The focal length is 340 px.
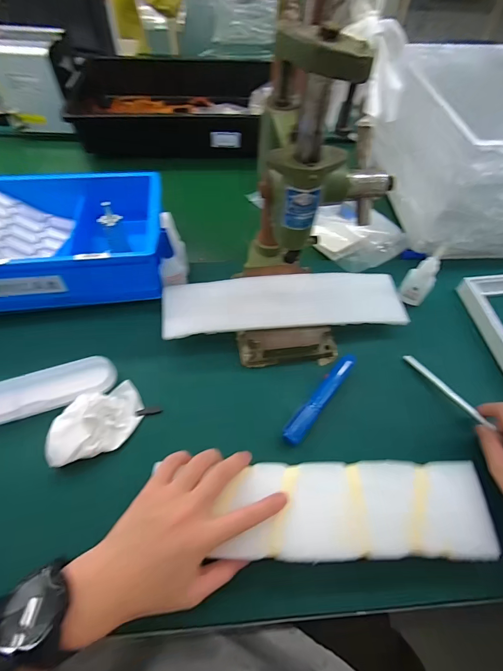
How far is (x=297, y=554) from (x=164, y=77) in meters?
0.950

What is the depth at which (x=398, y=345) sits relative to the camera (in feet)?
1.537

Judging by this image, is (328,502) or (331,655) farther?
(331,655)

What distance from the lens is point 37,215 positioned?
53.8cm

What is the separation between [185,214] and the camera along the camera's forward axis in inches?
32.16

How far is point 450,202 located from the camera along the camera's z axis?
17.75 inches

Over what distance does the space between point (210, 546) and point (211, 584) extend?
0.135ft

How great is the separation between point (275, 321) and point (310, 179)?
211 mm

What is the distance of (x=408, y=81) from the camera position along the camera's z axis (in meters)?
0.486

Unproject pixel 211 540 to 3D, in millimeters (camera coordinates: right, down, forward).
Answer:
(-35, 177, 296)

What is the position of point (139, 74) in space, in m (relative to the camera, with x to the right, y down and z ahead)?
(-0.255, -0.594, 0.772)

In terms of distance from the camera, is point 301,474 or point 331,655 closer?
point 301,474

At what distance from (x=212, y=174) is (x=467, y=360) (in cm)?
65.1

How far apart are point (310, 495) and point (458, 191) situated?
41.6 cm

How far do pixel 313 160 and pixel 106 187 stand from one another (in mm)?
337

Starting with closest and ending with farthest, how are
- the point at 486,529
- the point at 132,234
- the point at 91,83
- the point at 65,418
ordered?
1. the point at 486,529
2. the point at 65,418
3. the point at 132,234
4. the point at 91,83

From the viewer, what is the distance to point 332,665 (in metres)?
0.390

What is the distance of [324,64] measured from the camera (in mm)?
219

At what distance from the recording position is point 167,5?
0.878 meters

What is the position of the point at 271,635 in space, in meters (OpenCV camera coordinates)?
(0.024, 0.357, 0.407)

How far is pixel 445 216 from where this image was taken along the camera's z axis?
1.536 feet

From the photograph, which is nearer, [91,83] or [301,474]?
[301,474]

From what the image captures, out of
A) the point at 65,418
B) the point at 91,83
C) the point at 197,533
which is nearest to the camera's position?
the point at 197,533
